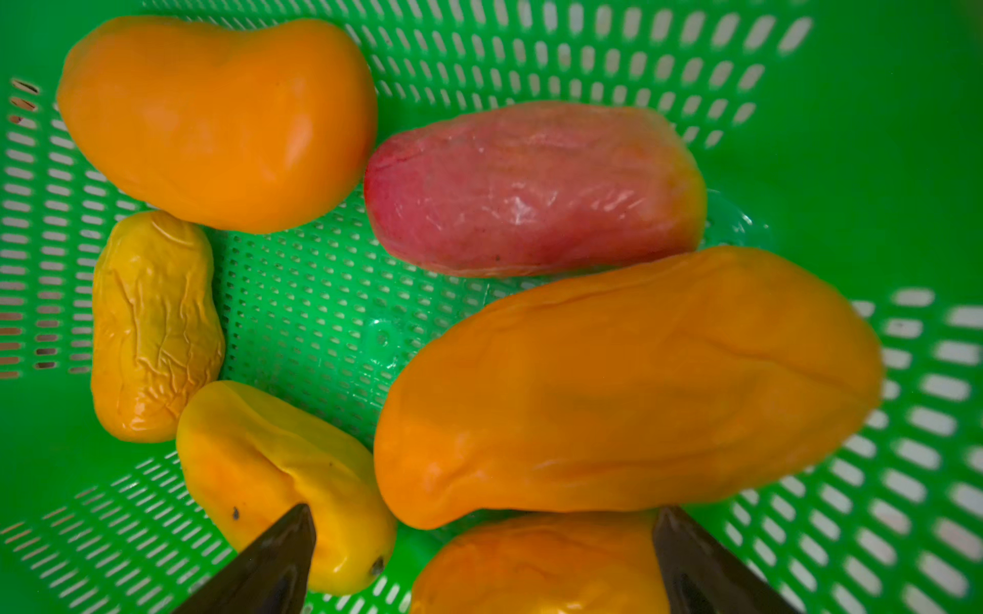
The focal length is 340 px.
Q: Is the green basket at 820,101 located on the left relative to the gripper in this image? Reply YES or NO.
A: NO.
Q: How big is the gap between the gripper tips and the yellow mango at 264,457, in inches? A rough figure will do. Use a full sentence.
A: Measured from the fingertips, the yellow mango at 264,457 is 5 inches away.
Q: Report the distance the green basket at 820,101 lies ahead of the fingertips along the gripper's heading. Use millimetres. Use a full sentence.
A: Along the tool axis, the green basket at 820,101 sits beyond the tool tip by 37 millimetres.
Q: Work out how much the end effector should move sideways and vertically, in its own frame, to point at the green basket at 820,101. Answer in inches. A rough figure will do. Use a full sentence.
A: It's 3 inches to the right and 4 inches up in the gripper's frame.
